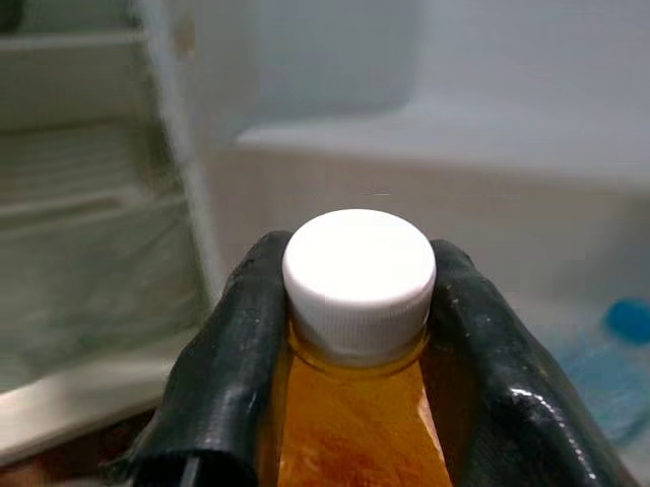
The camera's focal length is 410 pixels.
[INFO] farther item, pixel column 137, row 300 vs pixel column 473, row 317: pixel column 137, row 300
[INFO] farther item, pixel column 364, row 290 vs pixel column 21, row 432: pixel column 21, row 432
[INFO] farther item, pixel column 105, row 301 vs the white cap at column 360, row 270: pixel column 105, row 301
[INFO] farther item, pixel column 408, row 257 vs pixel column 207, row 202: pixel column 207, row 202
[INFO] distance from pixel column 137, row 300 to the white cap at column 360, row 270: 21.7 in
